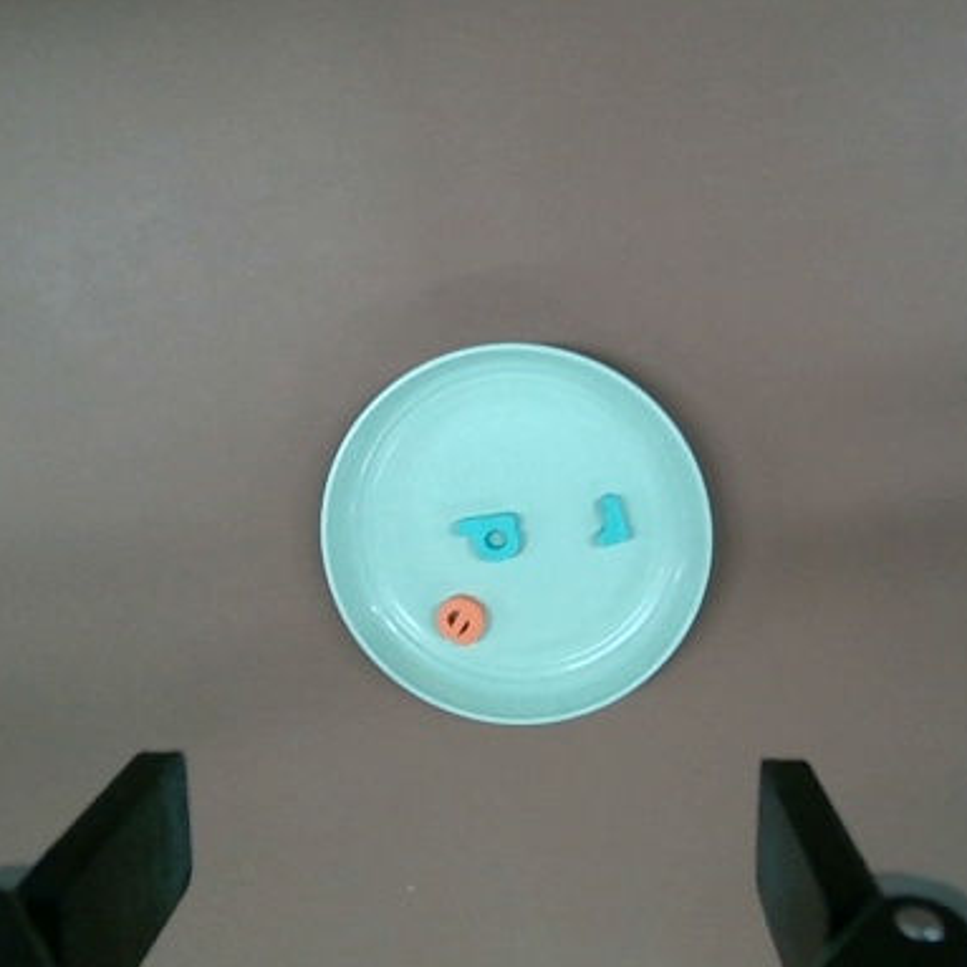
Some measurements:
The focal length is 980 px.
How far from the tips of my gripper is the plate near (516, 491)? Estimated at 35.0 cm.
